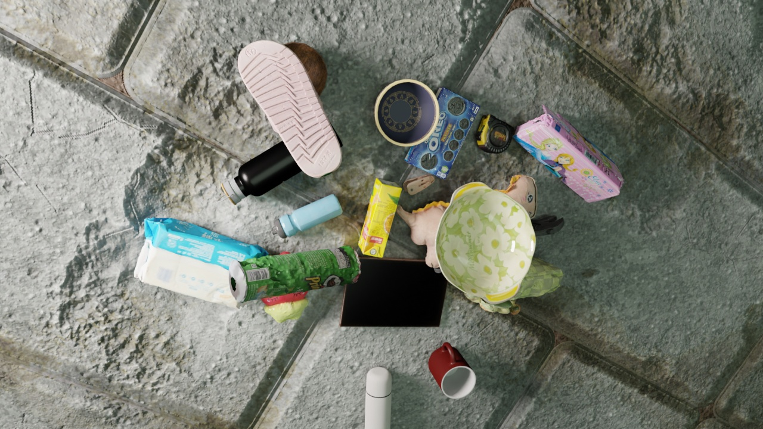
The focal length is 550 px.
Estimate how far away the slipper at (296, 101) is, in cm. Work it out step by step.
Edge pixels: (251, 42), (335, 170)
Physical span across the line of sight: about 24.6 cm
Span in the image = sqrt((335 - 251)^2 + (170 - 42)^2) = 153 px
Distance = focal length * physical span / span in the image = 550 * 24.6 / 153 = 88.4 cm
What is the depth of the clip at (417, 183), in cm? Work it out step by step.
Edge pixels: (406, 190), (433, 175)
Physical span across the line of sight: about 5.7 cm
Span in the image = sqrt((433 - 406)^2 + (190 - 175)^2) = 31 px
Distance = focal length * physical span / span in the image = 550 * 5.7 / 31 = 101.1 cm
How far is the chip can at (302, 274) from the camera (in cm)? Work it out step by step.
Edge pixels: (229, 285), (360, 262)
Physical span across the line of sight: about 22.9 cm
Span in the image = sqrt((360 - 229)^2 + (285 - 262)^2) = 133 px
Distance = focal length * physical span / span in the image = 550 * 22.9 / 133 = 94.7 cm
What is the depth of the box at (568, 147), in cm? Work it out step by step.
Edge pixels: (528, 121), (615, 196)
Physical span across the line of sight: about 22.1 cm
Span in the image = sqrt((615 - 528)^2 + (196 - 121)^2) = 115 px
Distance = focal length * physical span / span in the image = 550 * 22.1 / 115 = 105.7 cm
